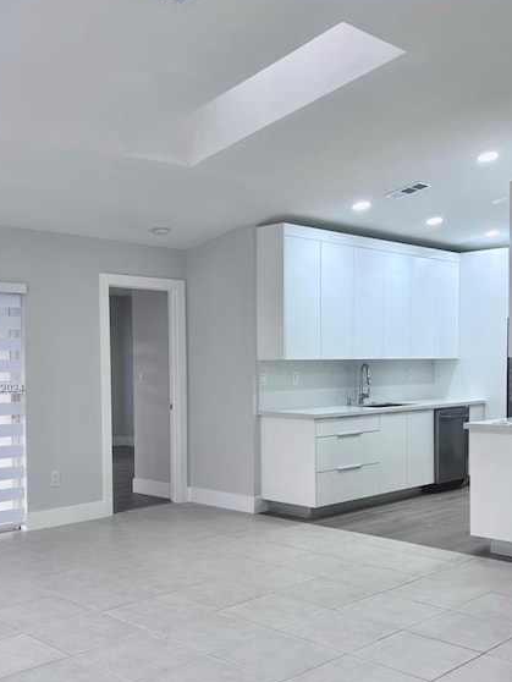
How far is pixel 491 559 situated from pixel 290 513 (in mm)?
1988

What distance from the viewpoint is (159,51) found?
3.77 metres

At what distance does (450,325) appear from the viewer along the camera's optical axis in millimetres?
8277

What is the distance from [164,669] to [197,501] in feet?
12.9

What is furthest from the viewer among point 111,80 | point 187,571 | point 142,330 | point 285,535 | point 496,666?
point 142,330

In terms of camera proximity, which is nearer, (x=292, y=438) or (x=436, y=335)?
(x=292, y=438)

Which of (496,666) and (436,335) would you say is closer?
(496,666)

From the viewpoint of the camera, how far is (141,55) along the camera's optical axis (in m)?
3.79

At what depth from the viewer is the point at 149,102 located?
14.1 ft

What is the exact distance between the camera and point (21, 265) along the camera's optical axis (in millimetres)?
6041

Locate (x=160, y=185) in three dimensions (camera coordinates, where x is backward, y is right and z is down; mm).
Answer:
(-5506, -670, -1089)

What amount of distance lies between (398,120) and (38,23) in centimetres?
223

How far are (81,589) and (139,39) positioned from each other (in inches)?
116

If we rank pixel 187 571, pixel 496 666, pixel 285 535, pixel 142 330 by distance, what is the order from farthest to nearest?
pixel 142 330
pixel 285 535
pixel 187 571
pixel 496 666

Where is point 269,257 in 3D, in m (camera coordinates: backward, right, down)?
(-6.55, 0.11, -0.70)

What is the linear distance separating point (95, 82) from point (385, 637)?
3.08 m

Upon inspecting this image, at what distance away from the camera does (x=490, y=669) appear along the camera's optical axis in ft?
10.4

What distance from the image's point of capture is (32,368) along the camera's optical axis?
19.8ft

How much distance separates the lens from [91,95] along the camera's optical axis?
163 inches

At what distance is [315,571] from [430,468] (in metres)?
3.02

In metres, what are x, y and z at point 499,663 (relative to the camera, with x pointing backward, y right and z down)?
(-3.23, 1.04, 1.38)

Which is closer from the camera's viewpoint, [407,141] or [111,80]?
[111,80]

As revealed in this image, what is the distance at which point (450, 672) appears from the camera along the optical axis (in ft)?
10.3
